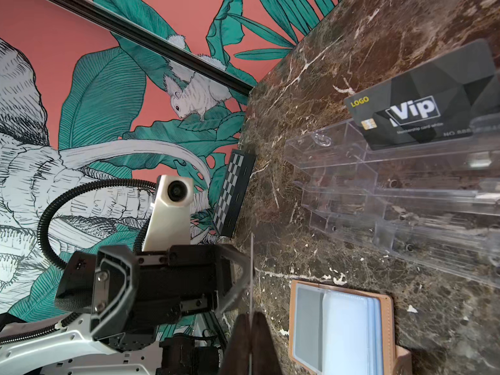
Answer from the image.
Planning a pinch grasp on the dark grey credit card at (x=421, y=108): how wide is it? 5.2 centimetres
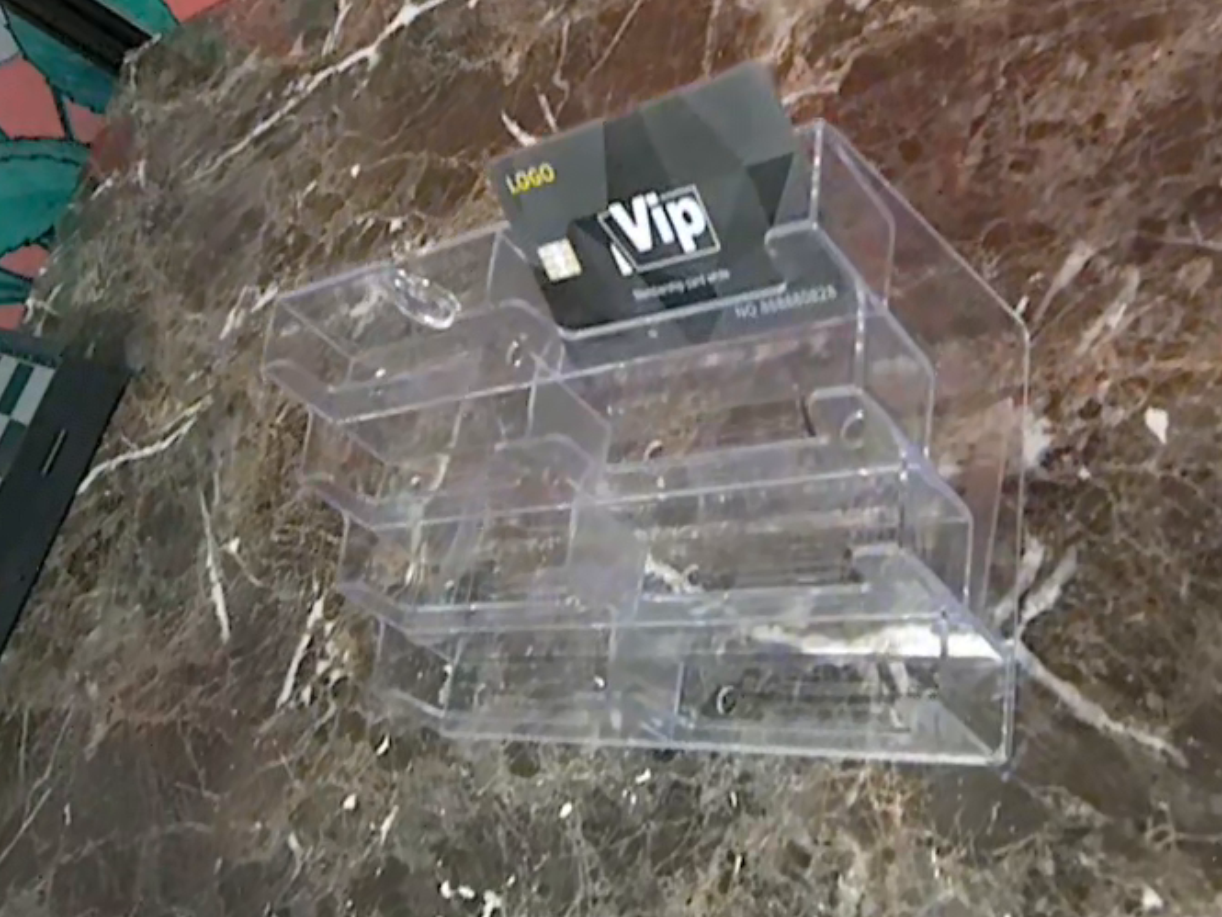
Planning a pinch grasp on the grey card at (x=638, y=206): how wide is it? 4.4 centimetres
